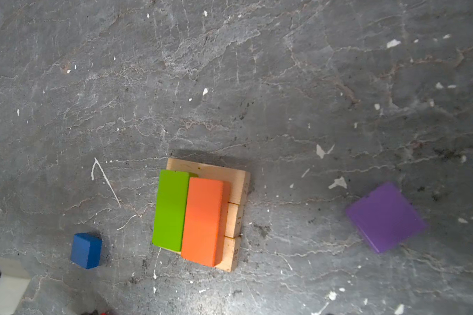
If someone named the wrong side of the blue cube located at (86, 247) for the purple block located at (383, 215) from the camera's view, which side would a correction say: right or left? right
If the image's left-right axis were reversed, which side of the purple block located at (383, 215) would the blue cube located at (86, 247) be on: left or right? right
